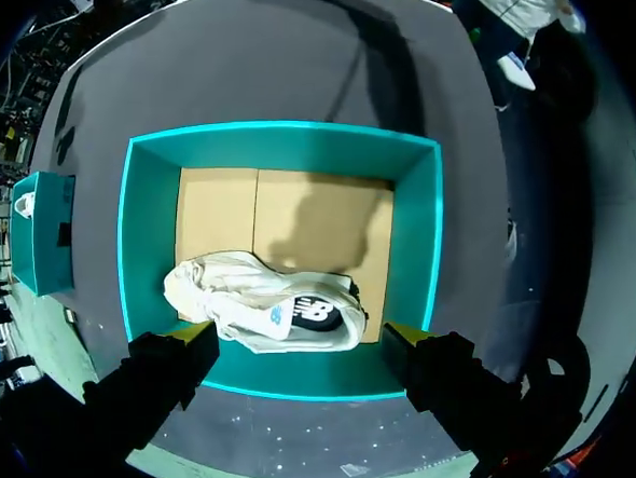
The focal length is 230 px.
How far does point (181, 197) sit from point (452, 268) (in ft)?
1.605

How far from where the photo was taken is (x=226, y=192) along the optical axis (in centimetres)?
33.7

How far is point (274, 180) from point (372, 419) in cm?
50.9

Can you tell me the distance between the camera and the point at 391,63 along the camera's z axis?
34.0cm

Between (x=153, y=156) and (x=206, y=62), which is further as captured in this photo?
(x=206, y=62)

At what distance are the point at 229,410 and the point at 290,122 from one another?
52.5 centimetres

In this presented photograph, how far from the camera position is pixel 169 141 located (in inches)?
8.58

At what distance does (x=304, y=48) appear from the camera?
1.094 feet

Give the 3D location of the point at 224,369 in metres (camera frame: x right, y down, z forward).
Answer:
(-0.121, 0.171, 0.246)

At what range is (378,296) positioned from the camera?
353mm

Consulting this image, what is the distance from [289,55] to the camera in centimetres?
33.4

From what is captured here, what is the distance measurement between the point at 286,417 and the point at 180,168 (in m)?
0.518

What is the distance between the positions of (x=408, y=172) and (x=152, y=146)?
346 millimetres

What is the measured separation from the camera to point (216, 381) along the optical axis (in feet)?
0.723

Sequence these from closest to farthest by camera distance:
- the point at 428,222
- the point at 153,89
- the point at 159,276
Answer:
the point at 428,222 < the point at 159,276 < the point at 153,89

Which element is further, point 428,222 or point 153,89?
point 153,89

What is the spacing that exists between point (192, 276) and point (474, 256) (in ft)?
1.550

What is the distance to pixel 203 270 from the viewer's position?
280 millimetres

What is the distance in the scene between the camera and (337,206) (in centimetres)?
34.5

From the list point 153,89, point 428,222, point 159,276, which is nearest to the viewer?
point 428,222

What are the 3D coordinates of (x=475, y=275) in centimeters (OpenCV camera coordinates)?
(30.6, 6.9, 36.1)

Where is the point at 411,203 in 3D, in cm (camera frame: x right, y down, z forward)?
(12.3, -4.7, 28.2)

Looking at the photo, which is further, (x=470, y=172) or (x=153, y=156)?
(x=470, y=172)
